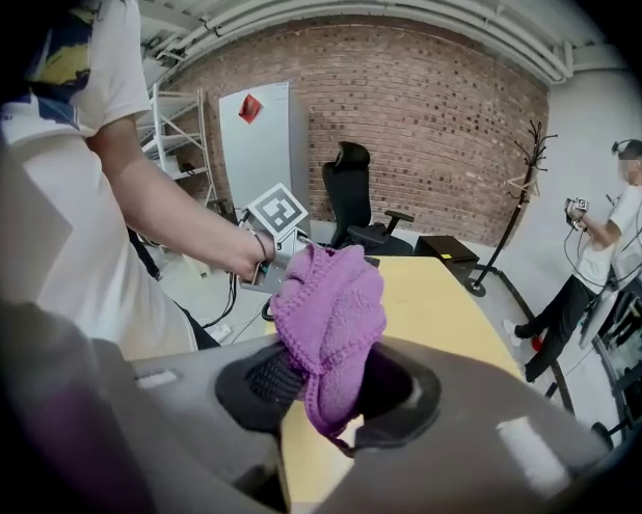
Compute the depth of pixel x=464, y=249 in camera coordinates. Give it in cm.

The camera is 102.1 centimetres from pixel x=464, y=249.

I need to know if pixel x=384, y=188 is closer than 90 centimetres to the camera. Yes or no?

no

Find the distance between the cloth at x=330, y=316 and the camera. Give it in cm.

It's 8.4 centimetres away.

